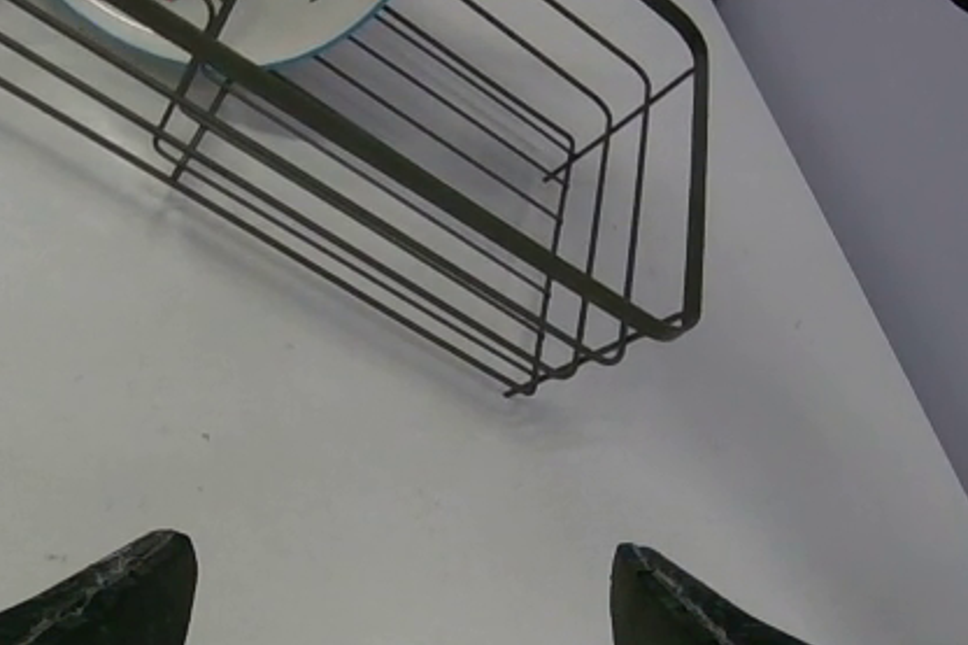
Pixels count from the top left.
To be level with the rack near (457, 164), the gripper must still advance 38.3 centimeters.
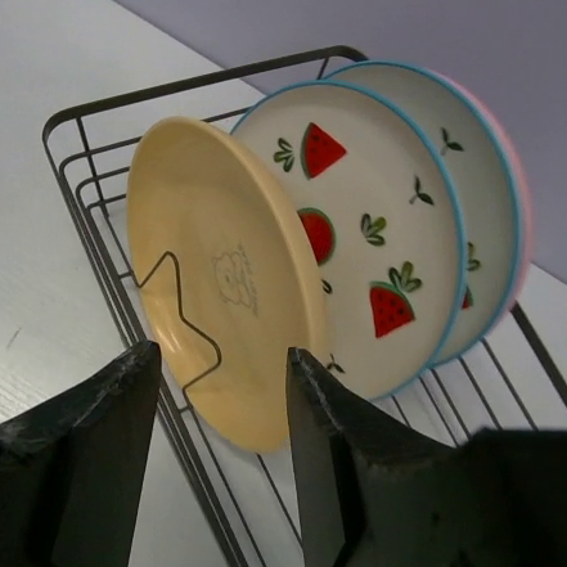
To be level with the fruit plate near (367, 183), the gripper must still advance 15.5 centimeters.
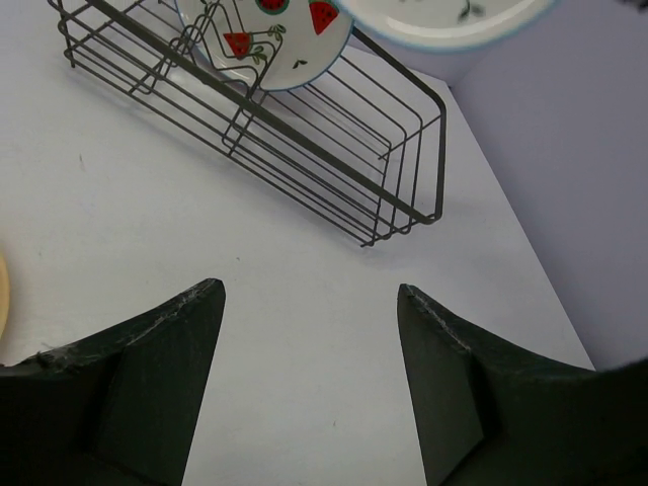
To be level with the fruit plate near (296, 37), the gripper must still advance 40.1 centimeters.
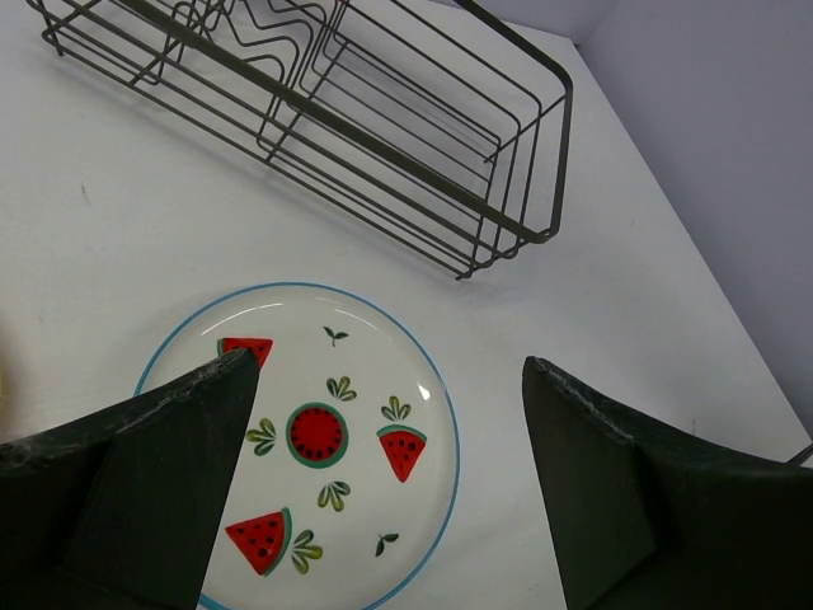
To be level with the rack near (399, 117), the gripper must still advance 40.6 centimeters.
